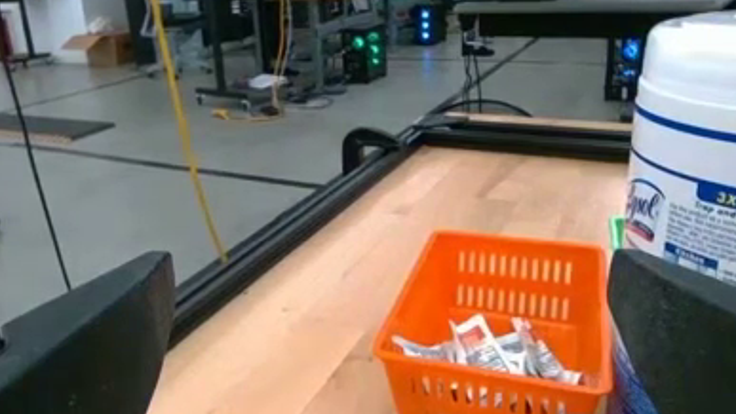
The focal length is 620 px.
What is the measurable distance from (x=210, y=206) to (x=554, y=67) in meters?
2.558

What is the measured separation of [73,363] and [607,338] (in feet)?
0.966

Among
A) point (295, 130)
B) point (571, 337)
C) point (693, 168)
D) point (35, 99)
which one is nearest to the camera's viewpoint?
point (693, 168)

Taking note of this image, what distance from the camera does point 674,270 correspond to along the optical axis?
0.097 meters

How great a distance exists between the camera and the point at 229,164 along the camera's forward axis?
2707 mm

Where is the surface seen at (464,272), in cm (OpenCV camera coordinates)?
(6.4, 4.3, 41.9)

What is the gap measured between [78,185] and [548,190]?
7.924 ft

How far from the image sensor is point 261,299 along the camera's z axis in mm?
473

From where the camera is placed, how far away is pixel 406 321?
357mm

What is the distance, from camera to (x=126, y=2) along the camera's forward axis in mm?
4855

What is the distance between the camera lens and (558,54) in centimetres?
420.5

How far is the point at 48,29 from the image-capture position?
4.912 meters

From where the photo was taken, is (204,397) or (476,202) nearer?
(204,397)

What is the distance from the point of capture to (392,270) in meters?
0.504

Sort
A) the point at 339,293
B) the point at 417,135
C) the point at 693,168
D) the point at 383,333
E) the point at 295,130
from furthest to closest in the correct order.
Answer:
1. the point at 295,130
2. the point at 417,135
3. the point at 339,293
4. the point at 383,333
5. the point at 693,168

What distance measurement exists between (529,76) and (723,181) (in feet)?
11.976

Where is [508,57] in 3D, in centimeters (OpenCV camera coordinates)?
(94.6, -101.3, 416.7)

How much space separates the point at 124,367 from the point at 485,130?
0.717m

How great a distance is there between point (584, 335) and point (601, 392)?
0.115 meters

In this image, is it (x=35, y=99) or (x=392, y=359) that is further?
(x=35, y=99)

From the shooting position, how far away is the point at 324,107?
11.550 feet

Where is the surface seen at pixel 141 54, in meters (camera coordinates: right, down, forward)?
(-1.858, -1.253, 4.866)

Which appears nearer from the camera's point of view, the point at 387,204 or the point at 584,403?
the point at 584,403
